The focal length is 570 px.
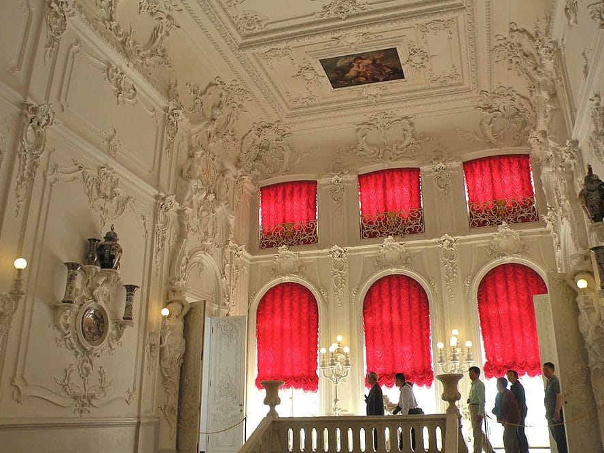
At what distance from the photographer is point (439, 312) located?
1240 cm

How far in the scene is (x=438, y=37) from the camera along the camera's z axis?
10.9 m

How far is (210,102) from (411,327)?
6579 mm

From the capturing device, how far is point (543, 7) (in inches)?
367

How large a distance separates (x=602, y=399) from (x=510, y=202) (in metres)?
5.89

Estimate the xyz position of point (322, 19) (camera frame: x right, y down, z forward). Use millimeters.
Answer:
(381, -3858, 10567)

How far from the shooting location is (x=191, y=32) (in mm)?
10579

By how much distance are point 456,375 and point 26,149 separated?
6.11 meters

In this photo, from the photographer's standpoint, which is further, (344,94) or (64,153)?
(344,94)

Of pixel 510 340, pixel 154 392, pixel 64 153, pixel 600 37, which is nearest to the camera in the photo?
pixel 600 37

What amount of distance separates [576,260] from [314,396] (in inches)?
258

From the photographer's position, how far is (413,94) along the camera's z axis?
1291 centimetres

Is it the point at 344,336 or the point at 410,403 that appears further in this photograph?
the point at 344,336

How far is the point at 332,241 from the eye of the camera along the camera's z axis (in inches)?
538

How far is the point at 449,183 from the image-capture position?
529 inches

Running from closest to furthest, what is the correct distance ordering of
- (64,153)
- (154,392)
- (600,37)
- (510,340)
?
(600,37) < (64,153) < (154,392) < (510,340)

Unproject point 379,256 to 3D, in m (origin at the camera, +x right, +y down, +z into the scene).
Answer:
(1.80, 0.70, 13.16)

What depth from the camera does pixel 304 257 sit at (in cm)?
1371

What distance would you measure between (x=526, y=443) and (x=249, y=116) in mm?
9010

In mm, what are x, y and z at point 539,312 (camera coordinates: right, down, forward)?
(4239, 1543, 10046)

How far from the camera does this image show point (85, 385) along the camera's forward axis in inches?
312

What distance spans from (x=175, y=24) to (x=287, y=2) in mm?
2050

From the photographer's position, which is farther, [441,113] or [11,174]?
[441,113]
